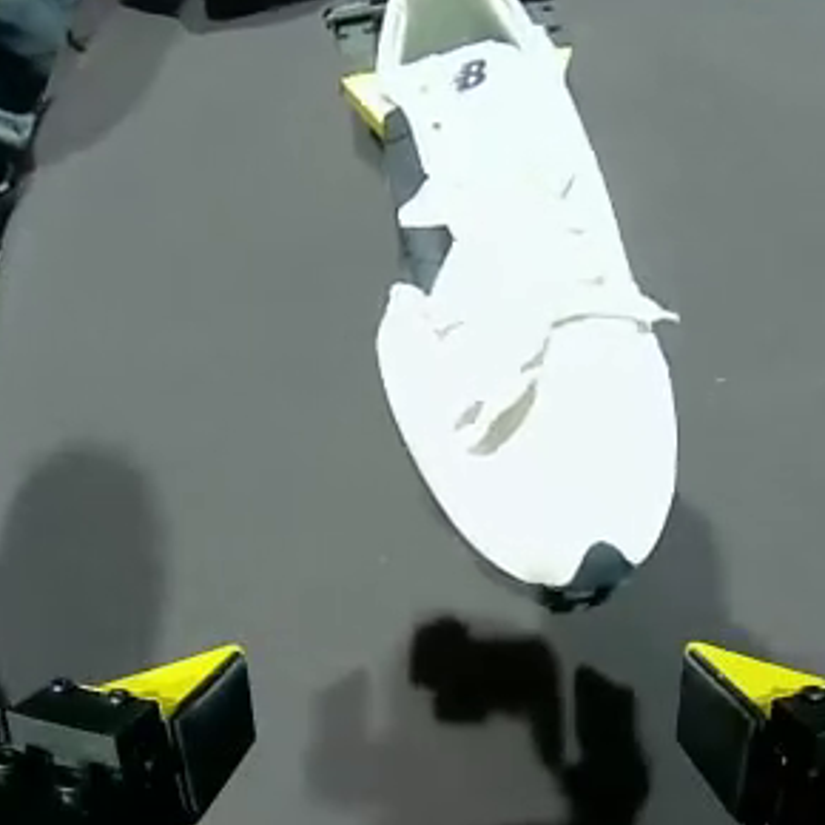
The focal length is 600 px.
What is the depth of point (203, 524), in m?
0.26
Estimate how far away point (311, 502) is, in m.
0.26
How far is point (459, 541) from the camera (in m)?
0.25
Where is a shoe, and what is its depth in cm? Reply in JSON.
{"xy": [519, 354], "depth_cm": 19.6}
